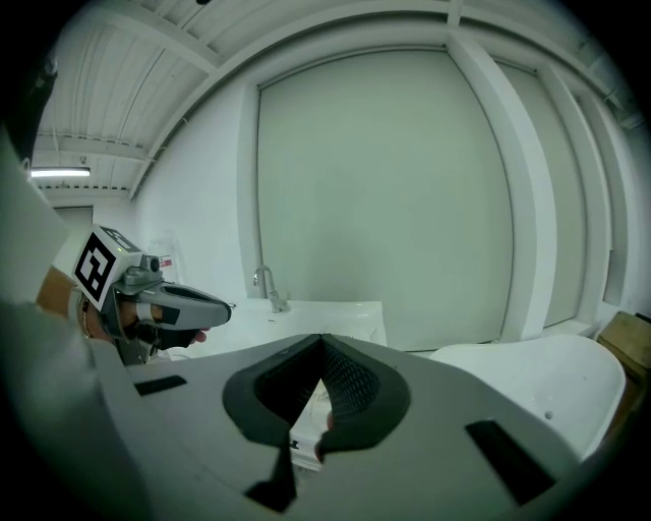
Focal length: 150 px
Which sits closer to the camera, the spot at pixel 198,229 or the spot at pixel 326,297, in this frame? the spot at pixel 326,297
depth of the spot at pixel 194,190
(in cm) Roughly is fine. about 101 centimetres
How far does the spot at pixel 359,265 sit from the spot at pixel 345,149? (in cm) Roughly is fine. about 66 centimetres
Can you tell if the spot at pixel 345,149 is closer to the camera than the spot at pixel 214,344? nope
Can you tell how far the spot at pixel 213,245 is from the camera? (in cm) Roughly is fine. about 97 centimetres
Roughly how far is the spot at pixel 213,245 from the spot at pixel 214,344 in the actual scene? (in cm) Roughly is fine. about 68 centimetres
